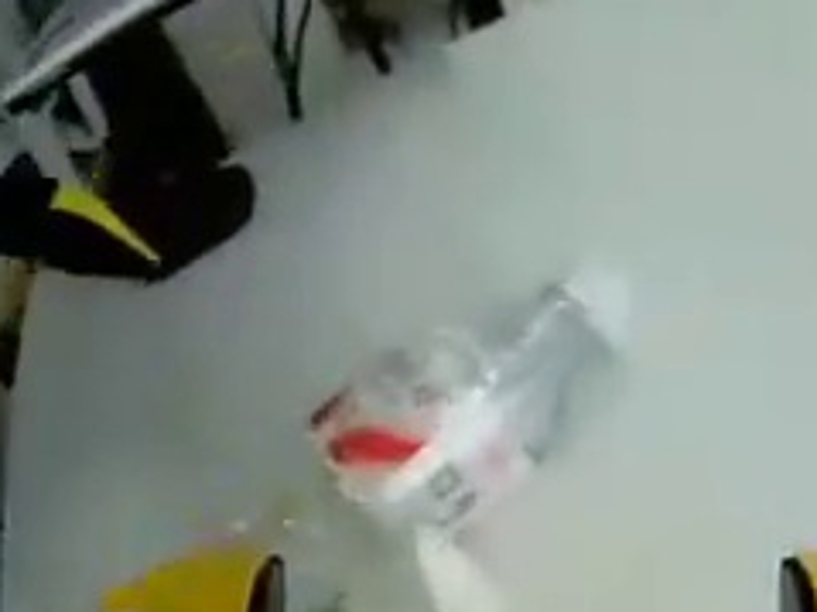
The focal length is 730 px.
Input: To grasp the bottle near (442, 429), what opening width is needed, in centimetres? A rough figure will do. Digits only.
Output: 5
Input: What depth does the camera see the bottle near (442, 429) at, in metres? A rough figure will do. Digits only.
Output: 0.21
